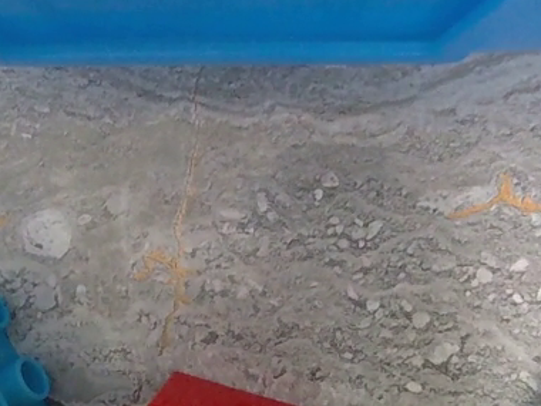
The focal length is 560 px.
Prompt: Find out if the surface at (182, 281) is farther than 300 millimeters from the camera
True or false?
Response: false

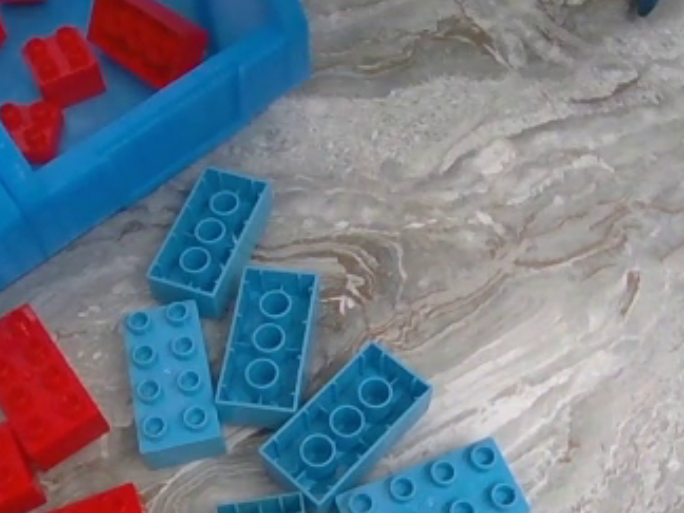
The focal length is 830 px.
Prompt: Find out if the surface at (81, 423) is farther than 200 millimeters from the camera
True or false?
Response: true

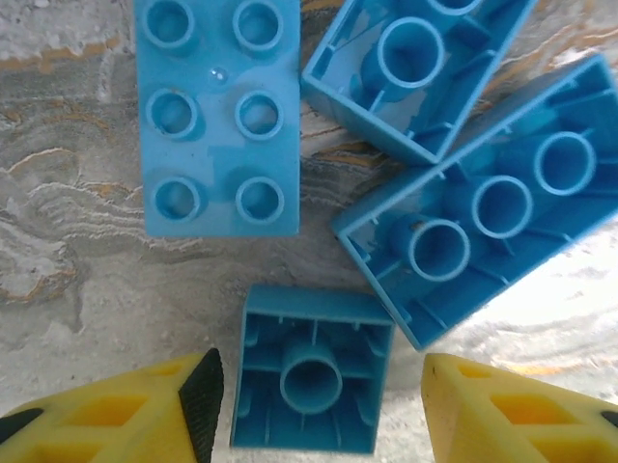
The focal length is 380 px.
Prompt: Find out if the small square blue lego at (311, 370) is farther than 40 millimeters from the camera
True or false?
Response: true

